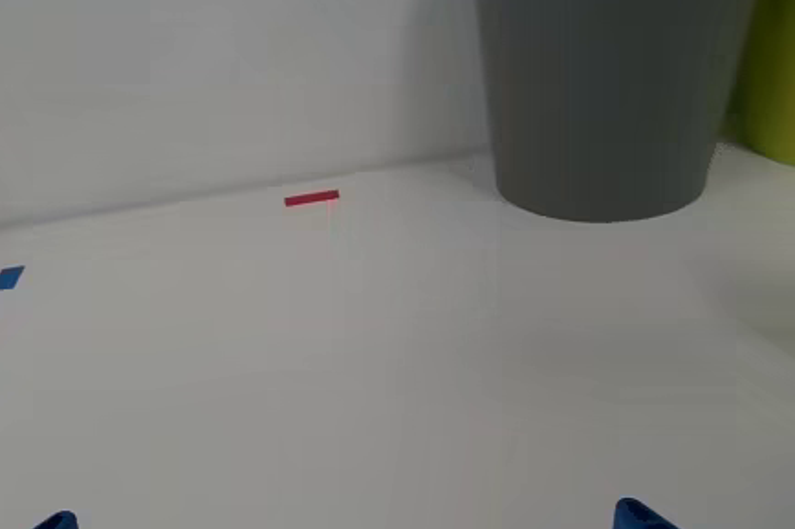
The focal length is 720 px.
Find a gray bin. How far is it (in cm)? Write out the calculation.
Pixel: (620, 28)
Opposite edges: (481, 45), (752, 15)
Size in pixels = sqrt((752 - 481)**2 + (45 - 15)**2) = 273 px
Real size ~ 17.1 cm
Depth = focal length * real size / size in pixels = 720 * 17.1 / 273 = 45.1 cm
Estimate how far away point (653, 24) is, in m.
0.421
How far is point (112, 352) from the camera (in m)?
0.436
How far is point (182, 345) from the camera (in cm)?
43.4
